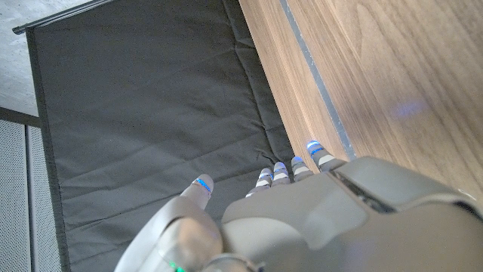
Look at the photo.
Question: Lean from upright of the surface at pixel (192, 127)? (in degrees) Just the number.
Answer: 2

